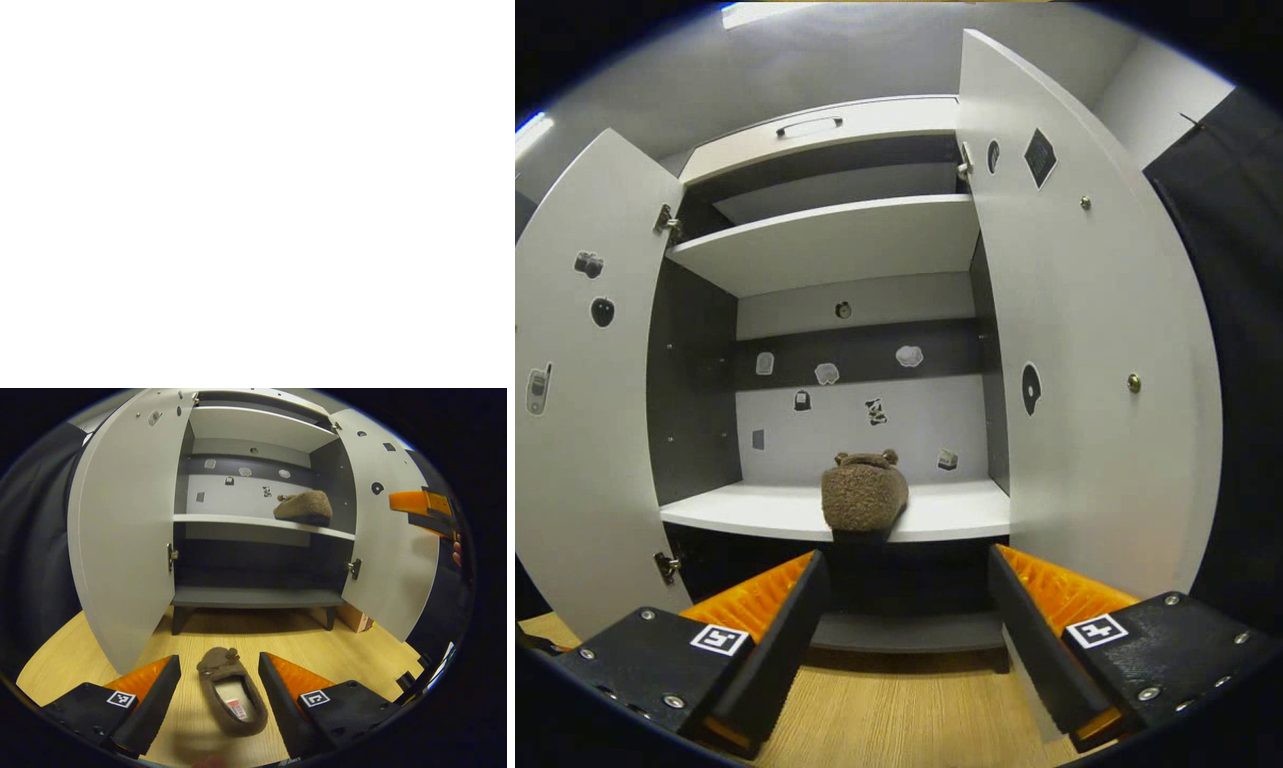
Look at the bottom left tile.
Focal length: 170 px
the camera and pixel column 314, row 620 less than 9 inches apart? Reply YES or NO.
NO.
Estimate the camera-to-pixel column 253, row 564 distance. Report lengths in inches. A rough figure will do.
26 inches.
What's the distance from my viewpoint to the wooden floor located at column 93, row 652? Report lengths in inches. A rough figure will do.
9 inches.
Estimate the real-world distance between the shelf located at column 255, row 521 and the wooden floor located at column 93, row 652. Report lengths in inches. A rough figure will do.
20 inches.
